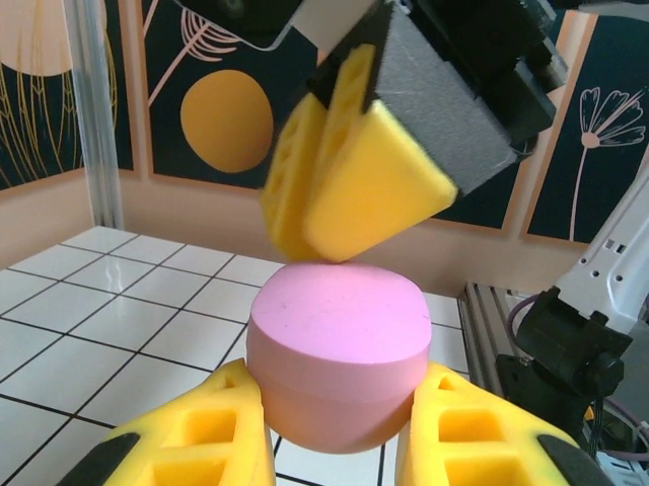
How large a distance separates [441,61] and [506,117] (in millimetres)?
38

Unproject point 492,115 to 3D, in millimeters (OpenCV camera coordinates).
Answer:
(58, -44, 136)

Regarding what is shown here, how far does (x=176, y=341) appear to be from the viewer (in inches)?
19.86

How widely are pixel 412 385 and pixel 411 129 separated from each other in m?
0.061

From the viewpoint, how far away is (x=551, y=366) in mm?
387

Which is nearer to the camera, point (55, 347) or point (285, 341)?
point (285, 341)

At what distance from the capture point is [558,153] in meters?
0.626

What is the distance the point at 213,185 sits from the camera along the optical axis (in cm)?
77.0

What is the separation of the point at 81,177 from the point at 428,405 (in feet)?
2.809

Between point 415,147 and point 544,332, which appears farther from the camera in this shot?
point 544,332

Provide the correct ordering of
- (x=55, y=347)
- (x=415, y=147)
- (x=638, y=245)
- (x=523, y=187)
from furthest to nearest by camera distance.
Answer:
1. (x=523, y=187)
2. (x=55, y=347)
3. (x=638, y=245)
4. (x=415, y=147)

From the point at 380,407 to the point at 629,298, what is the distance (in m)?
0.381

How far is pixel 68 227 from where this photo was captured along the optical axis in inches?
29.51

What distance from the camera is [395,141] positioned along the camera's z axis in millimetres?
97

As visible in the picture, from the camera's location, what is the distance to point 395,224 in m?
0.105

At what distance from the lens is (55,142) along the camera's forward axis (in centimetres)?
68.8

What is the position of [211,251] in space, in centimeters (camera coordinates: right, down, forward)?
(-20.5, 1.2, 74.1)

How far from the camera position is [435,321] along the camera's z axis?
610 mm

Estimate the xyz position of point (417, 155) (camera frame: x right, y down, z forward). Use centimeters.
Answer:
(2.3, -2.2, 9.9)

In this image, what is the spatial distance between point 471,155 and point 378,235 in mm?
35

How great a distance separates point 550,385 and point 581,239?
0.362 m

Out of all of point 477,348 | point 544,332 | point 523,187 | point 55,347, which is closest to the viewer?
point 544,332

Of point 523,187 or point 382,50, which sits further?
point 523,187
